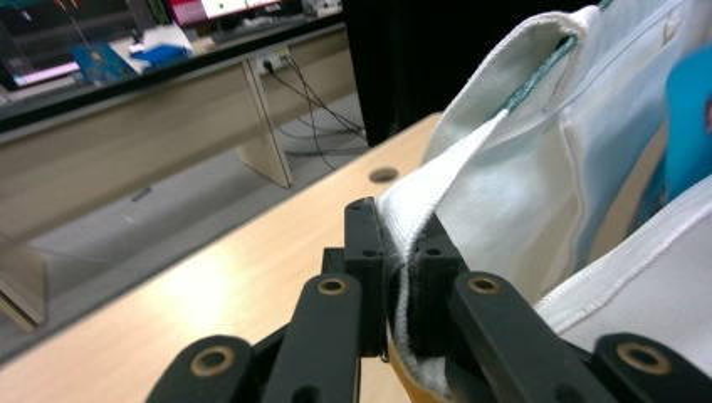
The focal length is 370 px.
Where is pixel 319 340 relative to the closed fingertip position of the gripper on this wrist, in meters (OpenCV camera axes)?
(-0.015, 0.014, -0.056)

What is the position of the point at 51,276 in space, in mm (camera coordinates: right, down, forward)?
(-1472, 359, 1744)

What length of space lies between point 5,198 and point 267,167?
1128 millimetres

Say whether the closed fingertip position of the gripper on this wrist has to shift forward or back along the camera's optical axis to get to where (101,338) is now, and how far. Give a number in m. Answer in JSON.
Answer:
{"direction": "forward", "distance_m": 0.307}

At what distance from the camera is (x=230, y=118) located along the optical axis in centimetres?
173.0

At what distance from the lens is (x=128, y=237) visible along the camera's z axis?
6.337 feet

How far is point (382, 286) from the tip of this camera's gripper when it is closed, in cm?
3.5

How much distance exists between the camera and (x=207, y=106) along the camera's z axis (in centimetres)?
163.8

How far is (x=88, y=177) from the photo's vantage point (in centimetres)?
145.3

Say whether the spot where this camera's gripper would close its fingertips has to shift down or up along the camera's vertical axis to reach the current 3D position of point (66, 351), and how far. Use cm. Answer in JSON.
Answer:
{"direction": "down", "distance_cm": 16.4}

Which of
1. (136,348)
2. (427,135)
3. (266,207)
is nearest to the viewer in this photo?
(136,348)

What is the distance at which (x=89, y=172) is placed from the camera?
1448 millimetres

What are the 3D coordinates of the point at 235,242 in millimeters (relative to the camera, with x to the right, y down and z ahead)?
(-174, 59, 528)

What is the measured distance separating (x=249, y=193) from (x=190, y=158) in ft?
1.611

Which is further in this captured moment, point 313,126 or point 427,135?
point 313,126

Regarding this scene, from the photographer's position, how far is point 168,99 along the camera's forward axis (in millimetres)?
1523

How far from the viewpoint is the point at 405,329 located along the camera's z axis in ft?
0.273

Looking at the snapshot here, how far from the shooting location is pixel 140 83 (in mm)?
1088

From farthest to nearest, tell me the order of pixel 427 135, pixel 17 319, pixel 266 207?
pixel 266 207 → pixel 17 319 → pixel 427 135

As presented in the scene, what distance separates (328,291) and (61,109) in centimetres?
125.3

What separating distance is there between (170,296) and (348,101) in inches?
71.19

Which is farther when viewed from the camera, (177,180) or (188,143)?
(177,180)

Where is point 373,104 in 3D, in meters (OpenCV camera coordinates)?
(0.082, -0.457, 1.721)

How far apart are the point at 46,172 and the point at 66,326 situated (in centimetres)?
61.8

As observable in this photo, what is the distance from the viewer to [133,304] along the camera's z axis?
1.494 feet

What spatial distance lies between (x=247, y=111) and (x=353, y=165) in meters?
1.280
